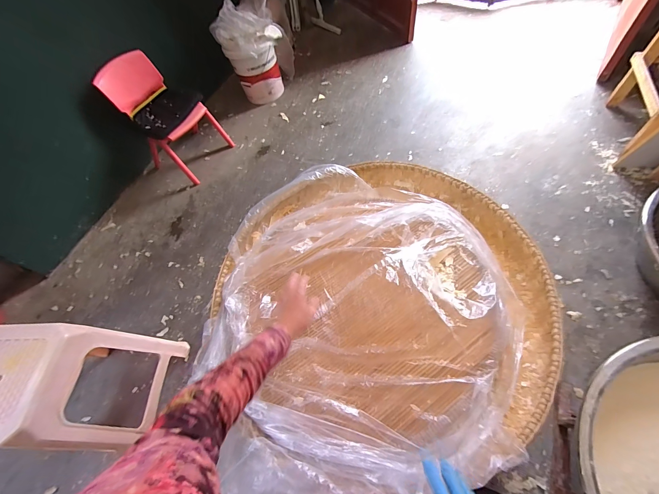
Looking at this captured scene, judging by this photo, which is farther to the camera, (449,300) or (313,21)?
(313,21)

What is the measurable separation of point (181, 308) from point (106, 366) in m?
0.35

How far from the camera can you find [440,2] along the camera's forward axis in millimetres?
2178

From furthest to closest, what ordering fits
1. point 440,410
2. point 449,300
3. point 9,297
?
point 9,297 → point 449,300 → point 440,410

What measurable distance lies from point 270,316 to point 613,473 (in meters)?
0.76

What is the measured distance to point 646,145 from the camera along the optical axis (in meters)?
1.18

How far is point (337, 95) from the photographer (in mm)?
1751

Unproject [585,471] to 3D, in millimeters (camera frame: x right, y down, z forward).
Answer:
(454, 398, 512)

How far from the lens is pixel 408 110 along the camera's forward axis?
5.301 feet

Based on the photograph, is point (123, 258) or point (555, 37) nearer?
point (123, 258)

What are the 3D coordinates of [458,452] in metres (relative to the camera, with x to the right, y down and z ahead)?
(0.230, 0.366, 0.515)

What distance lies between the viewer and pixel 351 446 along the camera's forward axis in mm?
533

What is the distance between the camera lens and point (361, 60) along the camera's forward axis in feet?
6.32

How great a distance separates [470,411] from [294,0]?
2.63m

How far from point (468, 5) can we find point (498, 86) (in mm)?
930

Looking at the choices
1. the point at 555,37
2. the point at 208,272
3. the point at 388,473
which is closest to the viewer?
the point at 388,473

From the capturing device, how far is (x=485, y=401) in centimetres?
56.2

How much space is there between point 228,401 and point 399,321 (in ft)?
1.20

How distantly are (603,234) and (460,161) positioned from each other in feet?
2.10

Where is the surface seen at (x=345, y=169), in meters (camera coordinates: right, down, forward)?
(0.049, -0.236, 0.879)

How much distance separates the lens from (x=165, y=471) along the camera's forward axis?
0.744ft

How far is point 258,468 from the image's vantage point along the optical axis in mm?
522

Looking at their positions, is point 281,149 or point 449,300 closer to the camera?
point 449,300
